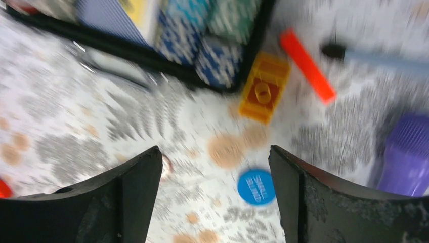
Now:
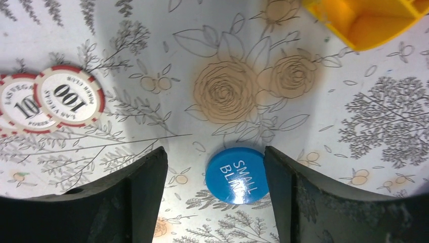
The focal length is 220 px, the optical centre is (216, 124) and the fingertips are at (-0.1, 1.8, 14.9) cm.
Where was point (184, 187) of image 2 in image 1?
[220, 209]
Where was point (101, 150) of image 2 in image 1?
[174, 193]
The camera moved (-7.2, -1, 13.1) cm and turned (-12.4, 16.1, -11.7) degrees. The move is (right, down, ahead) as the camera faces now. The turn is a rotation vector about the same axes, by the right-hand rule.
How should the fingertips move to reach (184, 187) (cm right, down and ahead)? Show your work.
In image 1: (220, 209)
Lens distortion: small
With the camera's turn undone = (220, 209) rotated by (12.4, -16.1, 11.7) degrees = (146, 153)
Parallax in x = 146 - 184 = -38 px
Pixels from centre = 146 - 216 = -70 px
Depth = (focal length × move right - pixels from centre × move ahead) / parallax = (220 × (-7.2) - (-70) × 13.1) / (-38) = (-1584 - (-917)) / (-38) = -667 / (-38) = 17.6 cm
Right of the camera = (x - centre x) × depth / focal length = (184 - 216) × 17.6 / 220 = -2.6 cm
Down from the camera = (y - centre y) × depth / focal length = (187 - 124) × 17.6 / 220 = 5.0 cm
From the fingertips = (right, down, depth) - fingertips = (-2.6, 5.0, 17.6) - (-0.1, 1.8, 14.9) = (-2.5, 3.2, 2.7) cm
Would closing now pinch that exact spot? no
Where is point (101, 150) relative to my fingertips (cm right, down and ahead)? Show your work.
In image 1: (174, 193)
Lens distortion: small
With the camera's turn undone = (174, 193) rotated by (12.4, -16.1, 11.7) degrees = (98, 131)
Parallax in y = 131 - 150 = -19 px
Pixels from centre = 131 - 124 = 7 px
Depth = (focal length × move down - pixels from centre × move ahead) / parallax = (220 × (-1) - 7 × 13.1) / (-19) = (-220 - 91.7) / (-19) = -311.7 / (-19) = 16.4 cm
Right of the camera = (x - centre x) × depth / focal length = (101 - 216) × 16.4 / 220 = -8.6 cm
Down from the camera = (y - centre y) × depth / focal length = (150 - 124) × 16.4 / 220 = 1.9 cm
From the fingertips = (right, down, depth) - fingertips = (-8.6, 1.9, 16.4) - (-0.1, 1.8, 14.9) = (-8.5, 0.1, 1.5) cm
Would closing now pinch that exact spot? no
